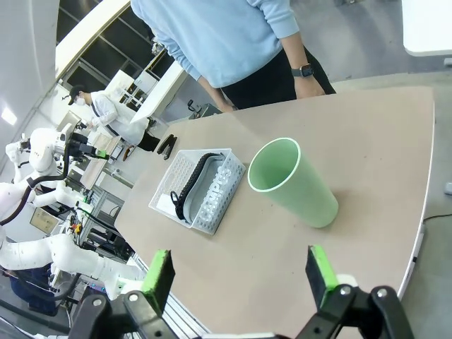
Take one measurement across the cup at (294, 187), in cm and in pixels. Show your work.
Actual size: about 7.1 cm
Edge pixels: (282, 206), (310, 163)
Apparent size = sqrt((310 - 282)^2 + (206 - 163)^2) = 51 px
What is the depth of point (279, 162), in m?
0.391
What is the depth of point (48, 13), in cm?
201.9
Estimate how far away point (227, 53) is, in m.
0.691
